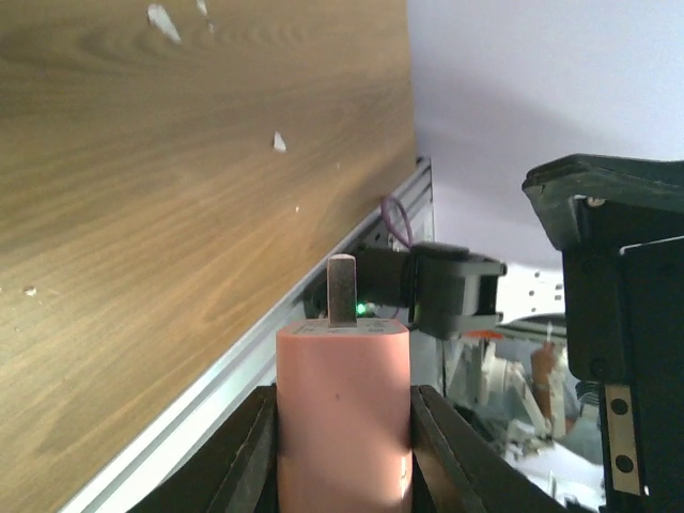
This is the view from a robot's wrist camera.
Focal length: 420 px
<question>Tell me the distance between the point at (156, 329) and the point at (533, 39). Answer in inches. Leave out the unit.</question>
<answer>22.1</answer>
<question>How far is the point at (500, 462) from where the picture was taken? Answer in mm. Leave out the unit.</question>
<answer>61</answer>
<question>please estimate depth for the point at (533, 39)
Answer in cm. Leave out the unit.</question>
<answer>53.3</answer>
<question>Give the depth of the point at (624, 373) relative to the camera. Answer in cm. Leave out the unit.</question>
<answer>15.4</answer>
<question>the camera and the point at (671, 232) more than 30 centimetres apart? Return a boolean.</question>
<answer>False</answer>
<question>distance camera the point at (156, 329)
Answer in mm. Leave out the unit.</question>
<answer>246</answer>
